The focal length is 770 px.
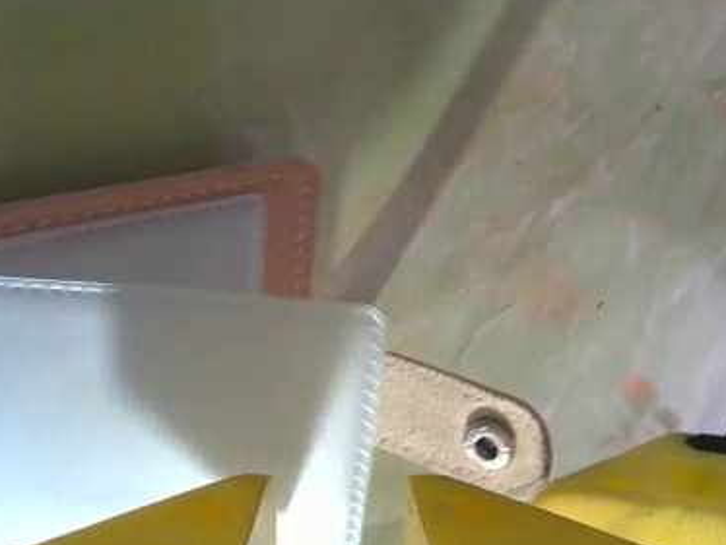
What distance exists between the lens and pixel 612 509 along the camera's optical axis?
0.12 meters

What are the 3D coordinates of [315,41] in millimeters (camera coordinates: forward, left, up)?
(129, 8, 40)

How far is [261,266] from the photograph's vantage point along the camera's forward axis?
0.13 meters

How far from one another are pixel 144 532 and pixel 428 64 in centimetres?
11.0

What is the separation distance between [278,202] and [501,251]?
9.6cm

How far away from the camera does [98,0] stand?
0.317 ft

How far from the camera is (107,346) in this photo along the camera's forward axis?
10.3 centimetres

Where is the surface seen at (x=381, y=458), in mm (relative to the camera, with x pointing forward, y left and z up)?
(198, -4, -47)

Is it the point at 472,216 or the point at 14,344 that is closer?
the point at 14,344

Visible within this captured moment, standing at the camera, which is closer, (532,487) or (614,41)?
(532,487)

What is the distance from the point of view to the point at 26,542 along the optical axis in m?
0.11

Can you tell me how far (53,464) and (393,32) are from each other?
0.10 meters

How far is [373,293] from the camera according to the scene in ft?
0.56

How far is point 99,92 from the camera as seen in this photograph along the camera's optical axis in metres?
0.10

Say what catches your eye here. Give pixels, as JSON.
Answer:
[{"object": "clear page", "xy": [99, 404]}]

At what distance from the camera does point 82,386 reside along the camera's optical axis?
0.338 feet

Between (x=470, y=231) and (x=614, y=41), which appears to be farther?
(x=614, y=41)

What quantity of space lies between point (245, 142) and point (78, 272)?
0.119 feet
